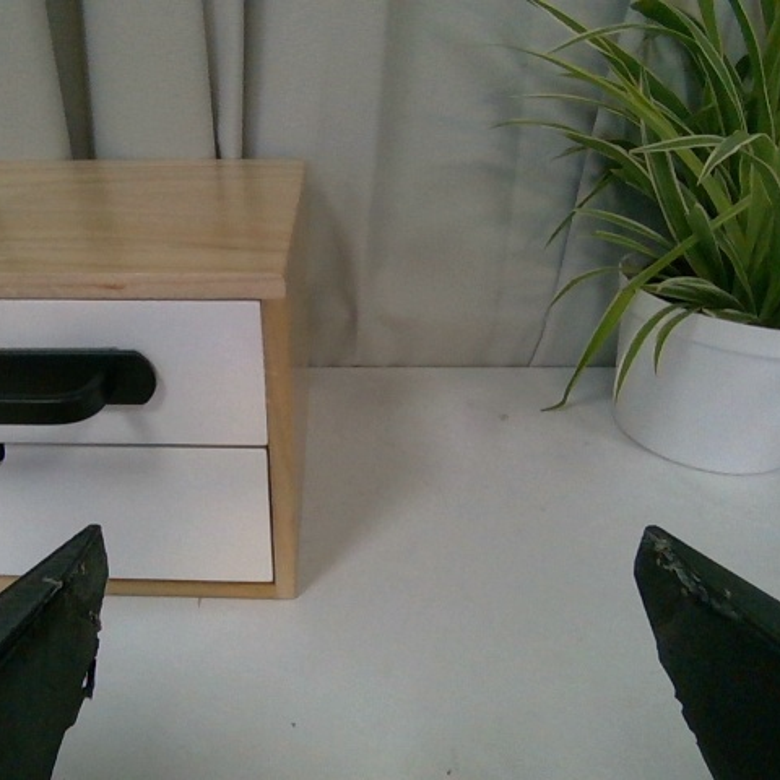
Operator: how much left or right till im lined up with the drawer at (x=208, y=382)
Use mm.
Robot: left 55 millimeters
Operator: Please estimate how far the drawer at (x=208, y=382) lies ahead of the gripper tips along its pointing axis. Use mm.
Robot: about 197 millimeters
